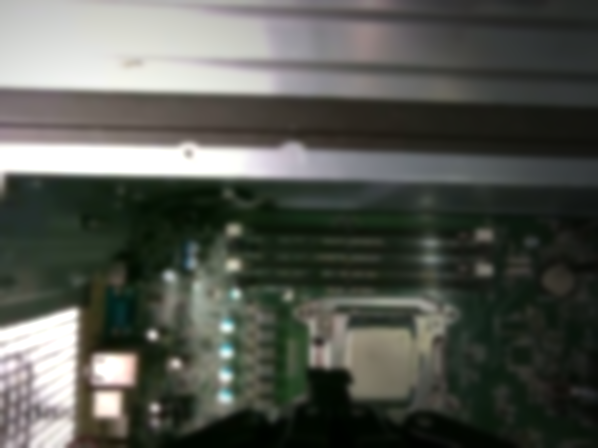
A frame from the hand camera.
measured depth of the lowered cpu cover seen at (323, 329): 222 mm
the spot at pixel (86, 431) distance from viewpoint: 194 mm
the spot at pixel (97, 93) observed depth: 81 mm
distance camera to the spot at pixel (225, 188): 183 mm
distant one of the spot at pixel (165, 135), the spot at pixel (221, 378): the spot at pixel (221, 378)
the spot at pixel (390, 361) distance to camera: 220 mm
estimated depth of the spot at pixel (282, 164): 83 mm
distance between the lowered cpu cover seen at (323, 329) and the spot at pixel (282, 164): 159 mm
